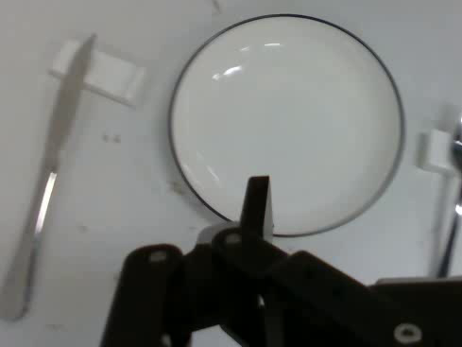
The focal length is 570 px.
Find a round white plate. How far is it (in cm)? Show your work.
Position in the image: (286, 125)
Edges: (170, 125), (403, 125)
Span in the image = 403 − 170 = 233 px
True span ≈ 18.4 cm
Distance from the camera = focal length × true span / span in the image = 570 × 18.4 / 233 = 45.0 cm
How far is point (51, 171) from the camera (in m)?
0.452
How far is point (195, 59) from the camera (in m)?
0.450
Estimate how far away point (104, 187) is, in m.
0.450
